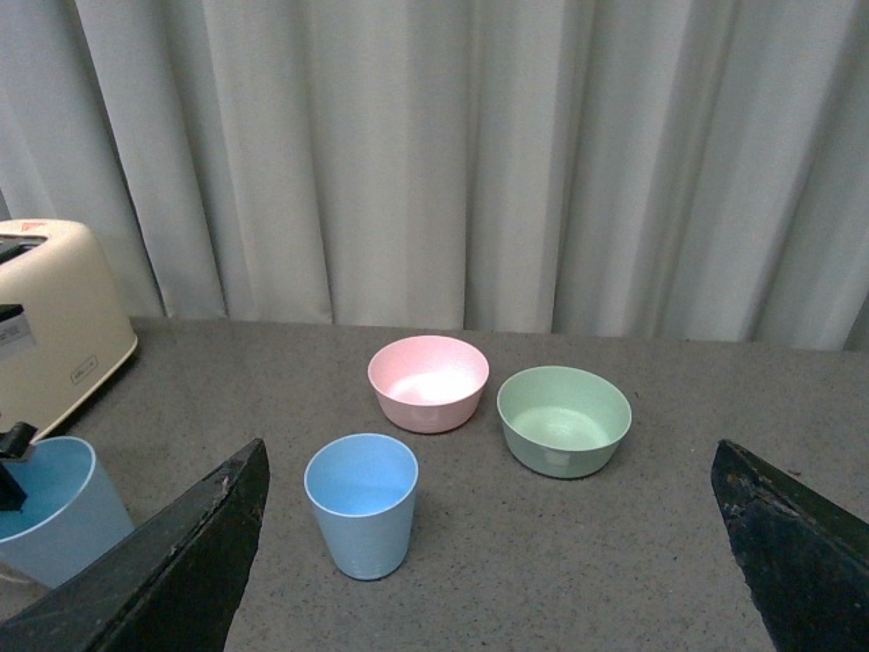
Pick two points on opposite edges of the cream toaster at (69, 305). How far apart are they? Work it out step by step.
Actual size ≈ 19.9 cm
Opposite edges: (69, 222), (69, 417)
Apparent size = 417 - 222 = 195 px
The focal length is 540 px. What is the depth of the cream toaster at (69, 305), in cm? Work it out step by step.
Distance from the camera = focal length · actual size / apparent size = 540 · 19.9 / 195 = 55.1 cm
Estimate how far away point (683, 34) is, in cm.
51.1
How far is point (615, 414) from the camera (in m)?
0.49
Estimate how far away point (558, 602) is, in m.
0.37
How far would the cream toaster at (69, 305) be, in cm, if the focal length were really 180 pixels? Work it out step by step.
Distance from the camera = focal length · actual size / apparent size = 180 · 19.9 / 195 = 18.4 cm
